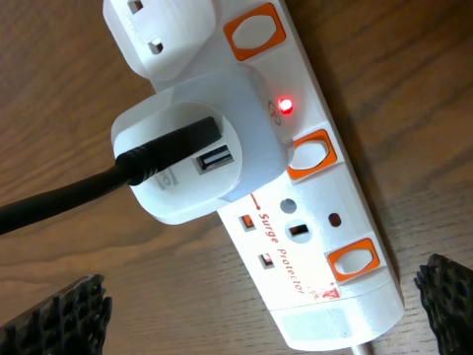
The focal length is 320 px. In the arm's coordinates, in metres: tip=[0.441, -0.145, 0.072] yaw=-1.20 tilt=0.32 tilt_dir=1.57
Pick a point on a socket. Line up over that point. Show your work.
Socket: pixel (312, 227)
Where the gripper would land: (287, 215)
Gap right in the image ≈ 0.011 m
Gap up in the image ≈ -0.004 m
Image right, in the arm's axes = (cos(yaw), sin(yaw)) = (cos(-1.20), sin(-1.20)) = (0.362, -0.932)
Image up, in the arm's axes = (-sin(yaw), cos(yaw)) = (0.932, 0.362)
Move = gap right · image right + gap up · image up = 0.011 · (0.362, -0.932) + (-0.004) · (0.932, 0.362) = (0.000, -0.012) m
Goal = tip + move = (0.441, -0.145) + (0.000, -0.012) = (0.441, -0.157) m
Distance to move = √(0.000² + (-0.012)²) = 0.012 m
Lined up to begin with (within 0.02 m)? 0.012 < 0.02, so yes
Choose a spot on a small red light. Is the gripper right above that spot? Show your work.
Small red light: pixel (285, 103)
Where the gripper would land: (287, 215)
Gap right in the image ≈ -0.003 m
Gap up in the image ≈ 0.050 m
Image right, in the arm's axes = (cos(yaw), sin(yaw)) = (cos(-1.20), sin(-1.20)) = (0.362, -0.932)
Image up, in the arm's axes = (-sin(yaw), cos(yaw)) = (0.932, 0.362)
Move = gap right · image right + gap up · image up = -0.003 · (0.362, -0.932) + 0.050 · (0.932, 0.362) = (0.046, 0.021) m
Goal = tip + move = (0.441, -0.145) + (0.046, 0.021) = (0.487, -0.124) m
Distance to move = √(0.046² + 0.021²) = 0.051 m
Lined up (within 0.02 m)? 0.051 ≥ 0.02, so no
